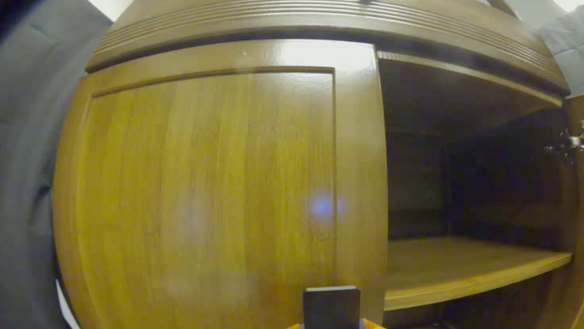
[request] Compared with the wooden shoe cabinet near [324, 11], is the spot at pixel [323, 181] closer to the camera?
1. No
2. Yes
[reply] 2.
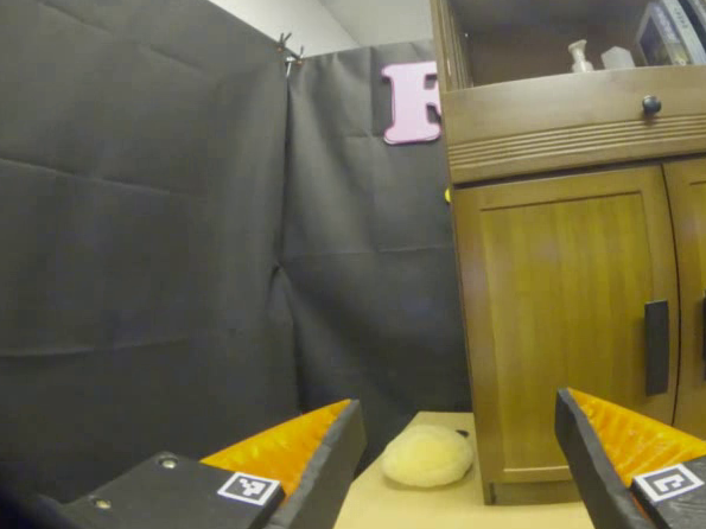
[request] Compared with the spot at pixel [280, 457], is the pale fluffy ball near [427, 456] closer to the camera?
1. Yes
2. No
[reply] 2.
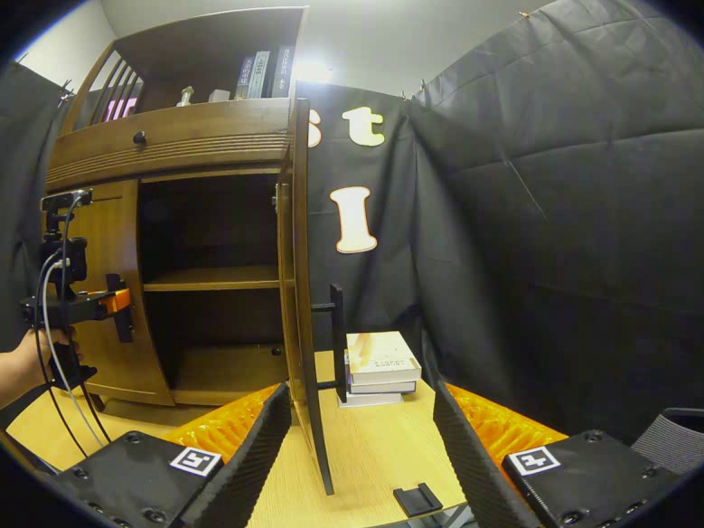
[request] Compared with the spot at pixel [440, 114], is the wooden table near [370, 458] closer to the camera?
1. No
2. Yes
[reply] 2.
